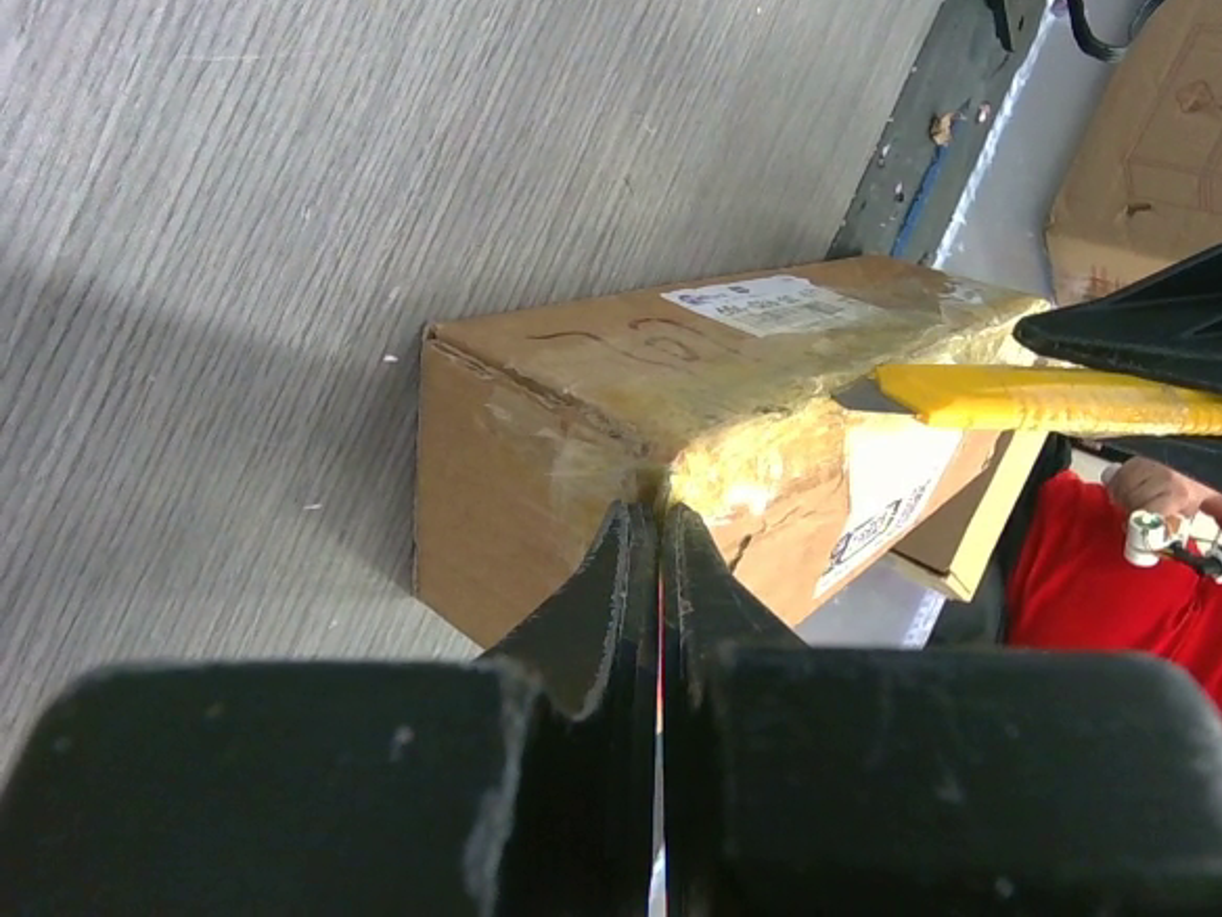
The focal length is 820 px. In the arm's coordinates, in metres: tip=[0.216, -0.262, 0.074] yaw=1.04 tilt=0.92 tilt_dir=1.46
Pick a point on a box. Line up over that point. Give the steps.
Box: pixel (681, 392)
Spot straight below the gripper: (544, 463)
Offset right in the image ≈ 0.020 m
Offset up in the image ≈ 0.015 m
Image right, in the arm's axes = (cos(yaw), sin(yaw)) = (cos(1.04), sin(1.04)) = (0.506, 0.862)
Image up, in the arm's axes = (-sin(yaw), cos(yaw)) = (-0.862, 0.506)
Move = offset right × image right + offset up × image up = 0.020 × (0.506, 0.862) + 0.015 × (-0.862, 0.506) = (-0.003, 0.025) m
Goal = tip + move = (0.216, -0.262) + (-0.003, 0.025) = (0.213, -0.237) m
Distance to move = √((-0.003)² + 0.025²) = 0.025 m
Lined up to begin with (within 0.02 m)? 0.025 ≥ 0.02, so no
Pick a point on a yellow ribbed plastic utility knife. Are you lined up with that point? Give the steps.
Yellow ribbed plastic utility knife: pixel (1076, 403)
Spot straight below the gripper: (544, 463)
Offset right in the image ≈ 0.101 m
Offset up in the image ≈ -0.004 m
Image right, in the arm's axes = (cos(yaw), sin(yaw)) = (cos(1.04), sin(1.04)) = (0.506, 0.862)
Image up, in the arm's axes = (-sin(yaw), cos(yaw)) = (-0.862, 0.506)
Move = offset right × image right + offset up × image up = 0.101 × (0.506, 0.862) + (-0.004) × (-0.862, 0.506) = (0.055, 0.085) m
Goal = tip + move = (0.216, -0.262) + (0.055, 0.085) = (0.271, -0.177) m
Distance to move = √(0.055² + 0.085²) = 0.101 m
Lined up (within 0.02 m)? 0.101 ≥ 0.02, so no
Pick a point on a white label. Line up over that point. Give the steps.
White label: pixel (779, 304)
Spot straight below the gripper: (544, 463)
Offset right in the image ≈ 0.101 m
Offset up in the image ≈ -0.002 m
Image right, in the arm's axes = (cos(yaw), sin(yaw)) = (cos(1.04), sin(1.04)) = (0.506, 0.862)
Image up, in the arm's axes = (-sin(yaw), cos(yaw)) = (-0.862, 0.506)
Move = offset right × image right + offset up × image up = 0.101 × (0.506, 0.862) + (-0.002) × (-0.862, 0.506) = (0.053, 0.086) m
Goal = tip + move = (0.216, -0.262) + (0.053, 0.086) = (0.269, -0.176) m
Distance to move = √(0.053² + 0.086²) = 0.101 m
Lined up to begin with (within 0.02 m)? 0.101 ≥ 0.02, so no
